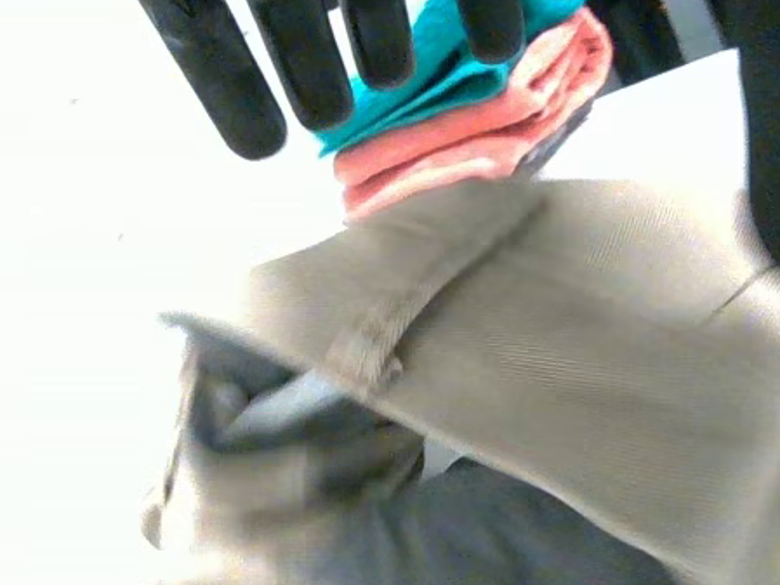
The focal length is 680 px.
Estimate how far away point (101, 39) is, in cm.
73.2
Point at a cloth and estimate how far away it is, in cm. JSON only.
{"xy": [478, 139], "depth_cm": 50.6}
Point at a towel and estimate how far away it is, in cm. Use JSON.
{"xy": [450, 78], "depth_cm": 48.5}
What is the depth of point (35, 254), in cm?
63.2
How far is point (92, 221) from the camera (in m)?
0.68
